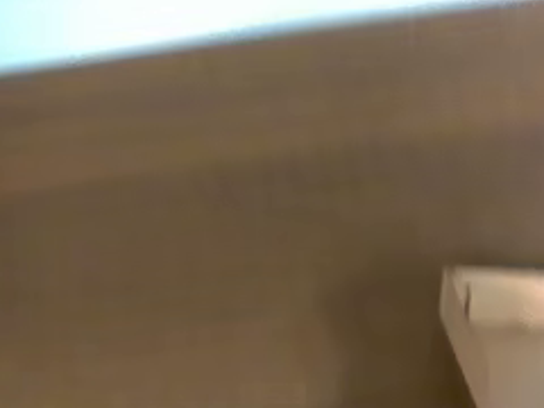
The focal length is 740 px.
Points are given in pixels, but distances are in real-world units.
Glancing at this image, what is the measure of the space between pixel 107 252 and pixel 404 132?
0.286 meters

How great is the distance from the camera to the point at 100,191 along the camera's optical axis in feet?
2.193

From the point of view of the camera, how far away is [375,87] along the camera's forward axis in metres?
0.725

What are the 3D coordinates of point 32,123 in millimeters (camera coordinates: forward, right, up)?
(705, -238, 81)

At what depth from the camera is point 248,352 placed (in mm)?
599

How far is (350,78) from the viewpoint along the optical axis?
73.0cm

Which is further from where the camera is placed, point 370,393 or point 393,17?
point 393,17

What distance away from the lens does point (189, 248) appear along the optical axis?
0.641 m

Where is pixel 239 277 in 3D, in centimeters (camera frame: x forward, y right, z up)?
(62.9, -3.0, -6.2)

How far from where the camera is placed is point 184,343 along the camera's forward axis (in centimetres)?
60.0

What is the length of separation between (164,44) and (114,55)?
5.3 centimetres

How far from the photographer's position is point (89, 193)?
0.667 meters

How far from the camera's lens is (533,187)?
26.55 inches

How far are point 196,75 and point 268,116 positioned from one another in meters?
0.087

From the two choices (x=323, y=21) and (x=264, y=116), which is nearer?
(x=264, y=116)

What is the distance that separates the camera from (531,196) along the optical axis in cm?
67.0

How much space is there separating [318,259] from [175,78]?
0.772 feet

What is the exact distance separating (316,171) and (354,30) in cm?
16.6

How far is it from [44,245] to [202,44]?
26.5 cm

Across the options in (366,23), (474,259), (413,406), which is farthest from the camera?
(366,23)

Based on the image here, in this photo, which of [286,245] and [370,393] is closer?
[370,393]

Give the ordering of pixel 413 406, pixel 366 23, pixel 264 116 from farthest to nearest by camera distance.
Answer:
pixel 366 23, pixel 264 116, pixel 413 406

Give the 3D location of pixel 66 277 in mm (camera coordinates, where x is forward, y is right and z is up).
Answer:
(626, -179, -65)
